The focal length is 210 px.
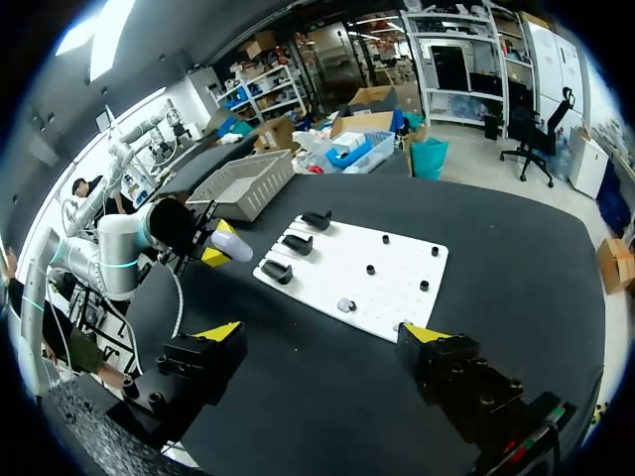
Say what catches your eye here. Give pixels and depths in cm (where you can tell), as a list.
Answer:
- case (233, 249): 22.5 cm
- box (243, 183)
- board (352, 274): 30.4 cm

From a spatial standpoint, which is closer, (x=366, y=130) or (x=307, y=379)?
(x=307, y=379)

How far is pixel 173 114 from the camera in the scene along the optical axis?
3.081 ft

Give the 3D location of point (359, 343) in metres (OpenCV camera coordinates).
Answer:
(0.048, 0.120, 0.242)

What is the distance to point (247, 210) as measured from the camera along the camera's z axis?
481 millimetres

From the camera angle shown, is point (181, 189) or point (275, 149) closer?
point (181, 189)

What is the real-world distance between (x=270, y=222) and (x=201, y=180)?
3.257 ft

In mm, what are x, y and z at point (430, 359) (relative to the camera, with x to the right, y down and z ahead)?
(44, 45, 68)

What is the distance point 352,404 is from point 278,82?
13.615ft

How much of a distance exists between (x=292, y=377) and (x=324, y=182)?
17.28 inches

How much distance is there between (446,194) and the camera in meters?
0.354

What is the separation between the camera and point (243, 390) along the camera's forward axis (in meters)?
0.239

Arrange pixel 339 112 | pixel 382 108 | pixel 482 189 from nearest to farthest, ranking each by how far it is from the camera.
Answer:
pixel 482 189, pixel 382 108, pixel 339 112

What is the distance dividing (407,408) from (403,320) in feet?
0.363

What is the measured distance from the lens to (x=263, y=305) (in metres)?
0.328

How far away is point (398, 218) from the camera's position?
0.355m

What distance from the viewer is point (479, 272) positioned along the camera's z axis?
0.238m

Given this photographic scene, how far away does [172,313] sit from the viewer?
1.274 feet
